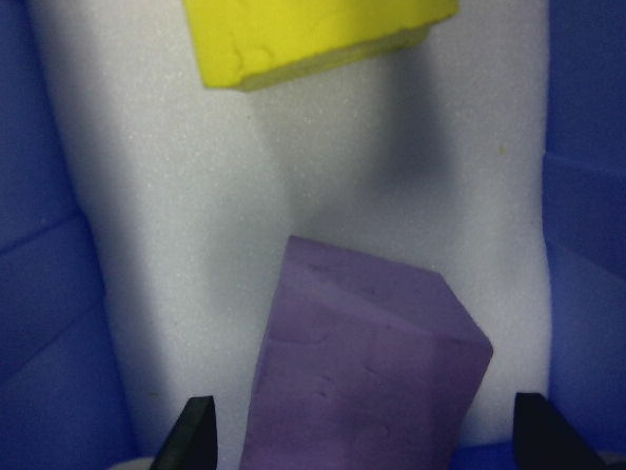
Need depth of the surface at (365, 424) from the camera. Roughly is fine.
14 cm
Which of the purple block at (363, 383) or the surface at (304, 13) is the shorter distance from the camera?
the surface at (304, 13)
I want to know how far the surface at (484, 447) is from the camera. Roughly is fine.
21 cm
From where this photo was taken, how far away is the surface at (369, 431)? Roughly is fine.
14 cm
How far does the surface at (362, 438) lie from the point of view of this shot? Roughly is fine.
14 cm
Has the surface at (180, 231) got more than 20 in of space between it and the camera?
no
